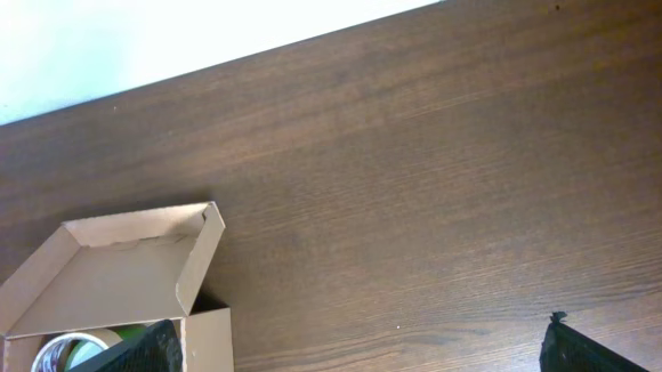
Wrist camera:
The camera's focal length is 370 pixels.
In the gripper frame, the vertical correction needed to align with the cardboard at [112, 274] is 7.0 inches down.
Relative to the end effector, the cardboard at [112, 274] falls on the left.
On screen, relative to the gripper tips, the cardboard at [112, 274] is higher.
